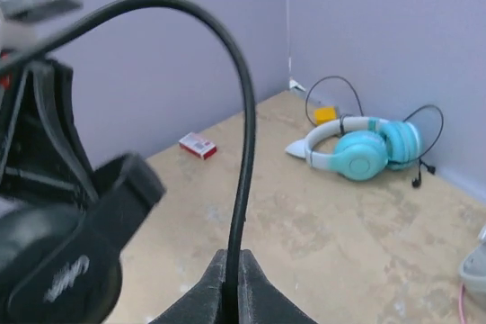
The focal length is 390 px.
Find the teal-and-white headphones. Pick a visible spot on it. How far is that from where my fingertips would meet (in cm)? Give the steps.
Where the fingertips would meet: at (233, 257), depth ≈ 15.0 cm
Teal-and-white headphones: at (380, 143), depth ≈ 63.8 cm
Forward = object depth - fingertip depth = 63.8 - 15.0 = 48.8 cm
Right of the fingertips ≈ 23.5 cm
Down from the fingertips ≈ -13.6 cm
Total distance = sqrt(forward^2 + right^2 + down^2) = sqrt(48.8^2 + 23.5^2 + (-13.6)^2) = 55.8 cm
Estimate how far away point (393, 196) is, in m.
0.647
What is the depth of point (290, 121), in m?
0.826
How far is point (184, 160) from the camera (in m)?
0.782
